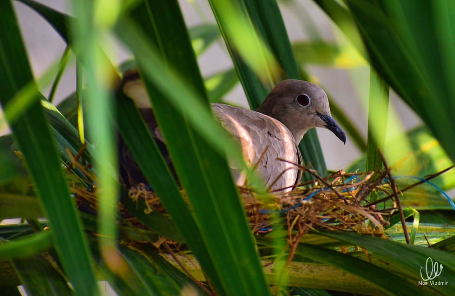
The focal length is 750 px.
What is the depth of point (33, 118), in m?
0.280
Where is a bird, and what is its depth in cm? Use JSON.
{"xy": [250, 131], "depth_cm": 48.0}
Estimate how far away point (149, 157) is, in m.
0.319
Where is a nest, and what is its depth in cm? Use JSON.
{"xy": [290, 205], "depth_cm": 42.6}
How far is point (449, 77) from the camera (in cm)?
24.8
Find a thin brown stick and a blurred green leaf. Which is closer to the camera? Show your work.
Thin brown stick: at (396, 197), depth ≈ 41.4 cm
Blurred green leaf: at (358, 269), depth ≈ 36.7 cm
Depths: 36.7 < 41.4
Closer to the camera: blurred green leaf
